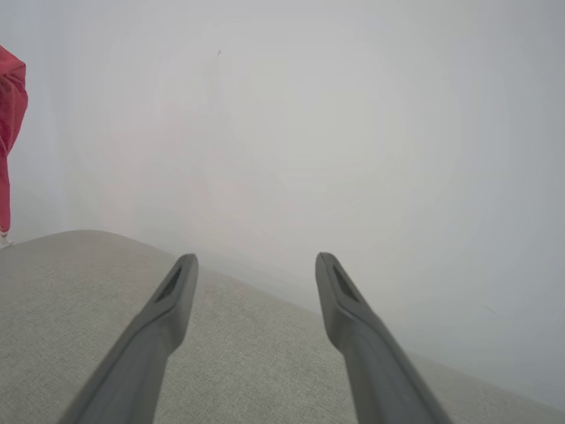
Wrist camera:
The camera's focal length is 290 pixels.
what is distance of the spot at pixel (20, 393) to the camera Roughly 0.204 metres.
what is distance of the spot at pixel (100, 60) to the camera Roughly 0.654 metres.
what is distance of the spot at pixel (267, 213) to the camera Roughly 0.559 metres.
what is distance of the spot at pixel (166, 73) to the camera Roughly 0.581 metres.
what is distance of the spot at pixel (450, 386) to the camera Roughly 0.300 metres.
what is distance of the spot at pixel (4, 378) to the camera Roughly 0.213 metres.
